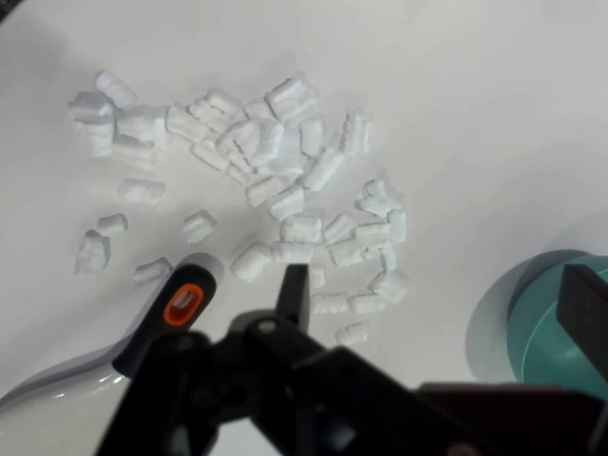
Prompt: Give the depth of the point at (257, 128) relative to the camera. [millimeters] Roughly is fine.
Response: 359

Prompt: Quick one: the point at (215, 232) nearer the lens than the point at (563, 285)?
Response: Nope

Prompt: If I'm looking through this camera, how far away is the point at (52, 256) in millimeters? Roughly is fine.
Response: 373

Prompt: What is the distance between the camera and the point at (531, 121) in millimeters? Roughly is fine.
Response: 396

